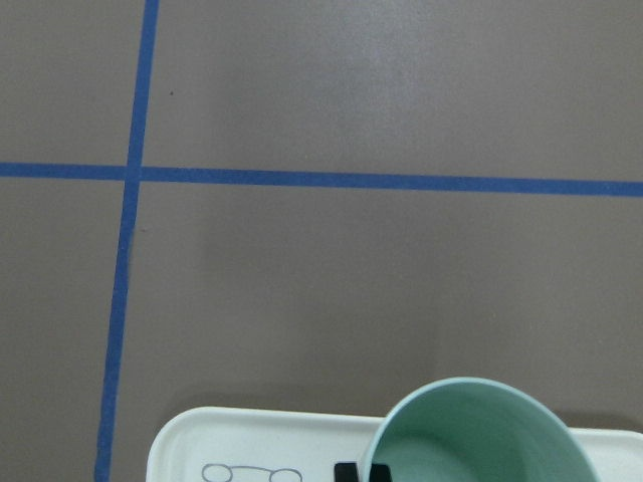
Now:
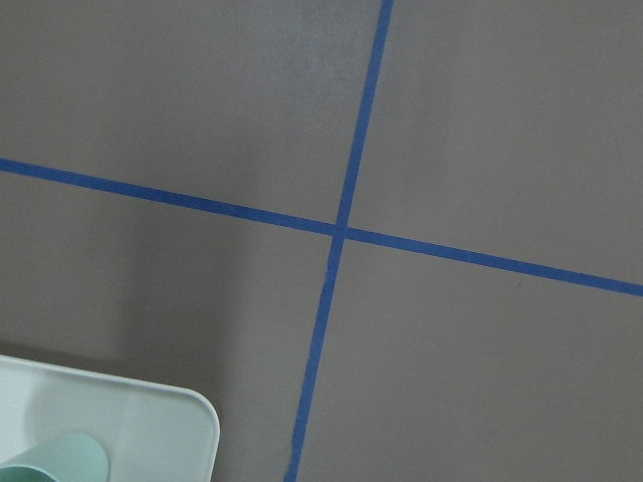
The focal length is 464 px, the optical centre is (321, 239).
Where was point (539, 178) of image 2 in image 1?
out of view
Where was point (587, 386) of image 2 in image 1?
out of view
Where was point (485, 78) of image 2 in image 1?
out of view
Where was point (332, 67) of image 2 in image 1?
out of view
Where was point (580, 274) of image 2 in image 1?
out of view
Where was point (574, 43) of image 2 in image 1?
out of view
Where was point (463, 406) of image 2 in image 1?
out of view
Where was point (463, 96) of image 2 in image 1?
out of view
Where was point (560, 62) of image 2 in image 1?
out of view
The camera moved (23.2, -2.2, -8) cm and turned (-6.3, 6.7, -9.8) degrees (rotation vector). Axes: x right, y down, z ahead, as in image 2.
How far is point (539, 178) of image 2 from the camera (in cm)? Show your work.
Same point in image 1: out of view, so can't triangulate
Estimated depth ≈ 41.4 cm
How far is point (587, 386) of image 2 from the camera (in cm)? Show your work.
Same point in image 1: out of view, so can't triangulate
Estimated depth ≈ 41.2 cm
